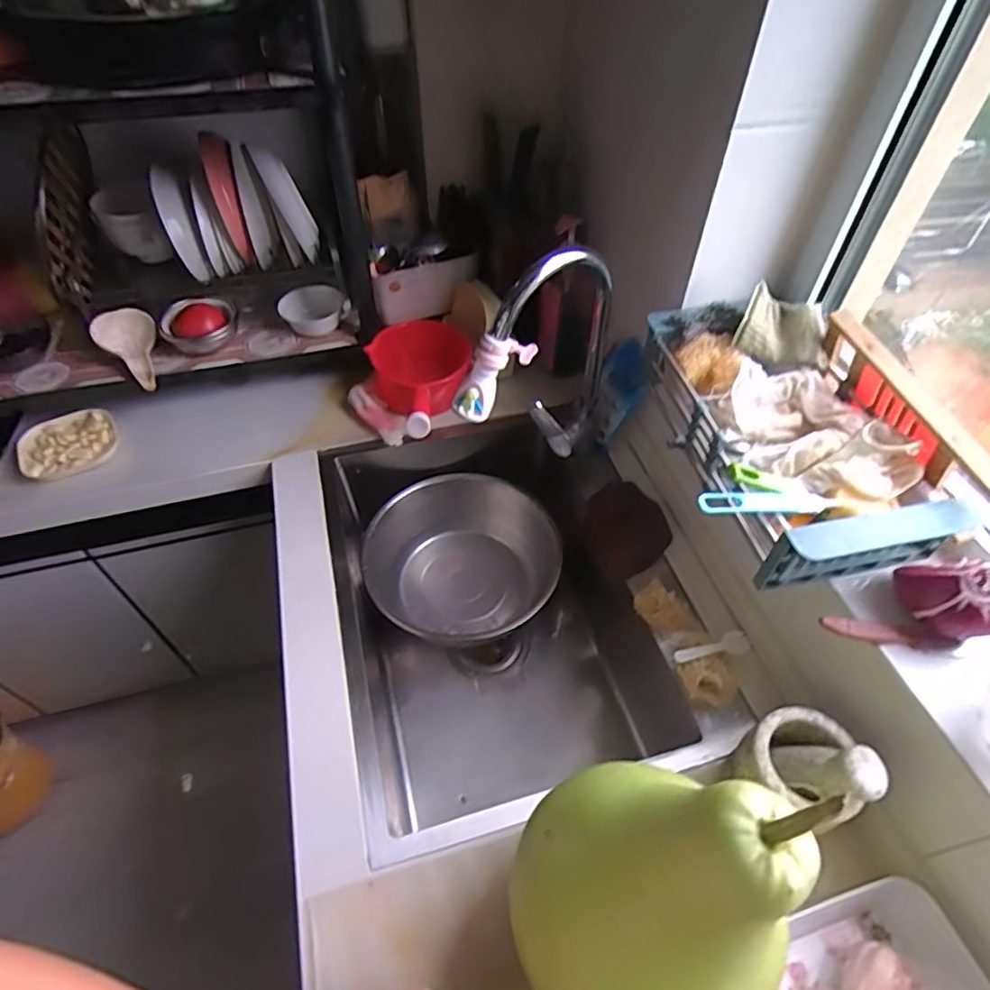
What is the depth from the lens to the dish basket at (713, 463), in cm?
67.7
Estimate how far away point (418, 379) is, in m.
0.96
